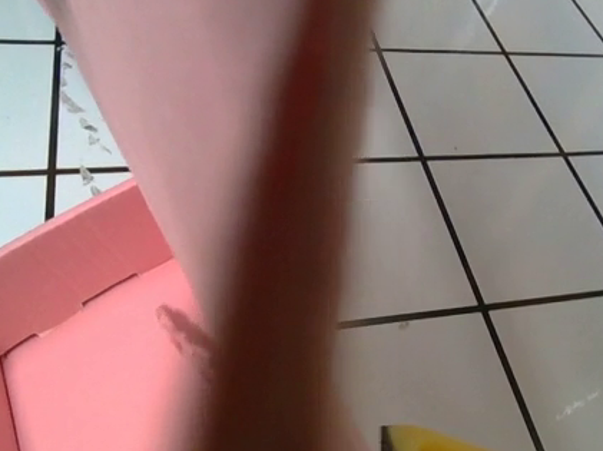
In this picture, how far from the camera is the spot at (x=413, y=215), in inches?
12.0 in.
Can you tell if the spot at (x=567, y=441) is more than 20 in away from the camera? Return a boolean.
False
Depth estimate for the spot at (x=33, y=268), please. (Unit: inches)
8.2 in.
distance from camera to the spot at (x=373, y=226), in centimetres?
29.6 cm.
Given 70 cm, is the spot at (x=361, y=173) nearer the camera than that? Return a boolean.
True
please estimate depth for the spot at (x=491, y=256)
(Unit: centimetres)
29.7 cm.
